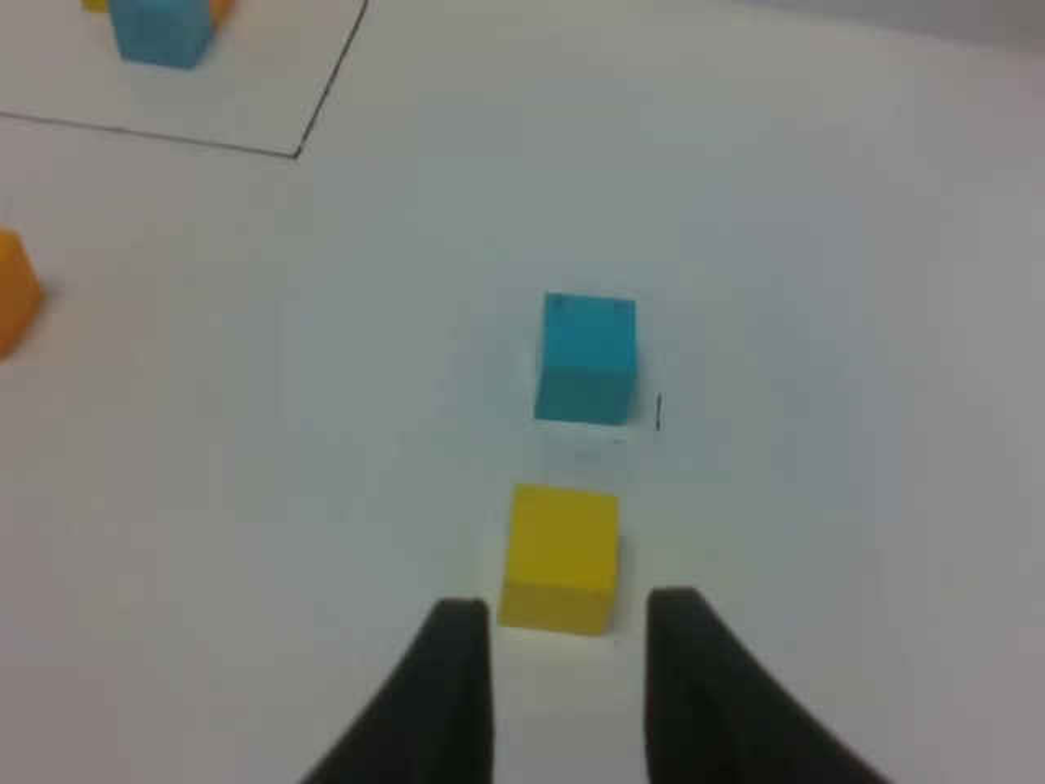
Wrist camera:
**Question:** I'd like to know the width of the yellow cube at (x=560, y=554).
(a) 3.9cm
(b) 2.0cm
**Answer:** (a) 3.9cm

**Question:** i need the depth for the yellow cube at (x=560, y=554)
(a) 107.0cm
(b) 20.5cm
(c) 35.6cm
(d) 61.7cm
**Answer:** (c) 35.6cm

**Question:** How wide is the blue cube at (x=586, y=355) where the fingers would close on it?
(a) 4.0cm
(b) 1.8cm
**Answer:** (a) 4.0cm

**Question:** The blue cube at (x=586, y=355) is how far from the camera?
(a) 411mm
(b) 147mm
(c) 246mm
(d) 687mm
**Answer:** (a) 411mm

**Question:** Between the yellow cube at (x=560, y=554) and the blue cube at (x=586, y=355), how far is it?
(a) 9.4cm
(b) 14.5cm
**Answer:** (a) 9.4cm

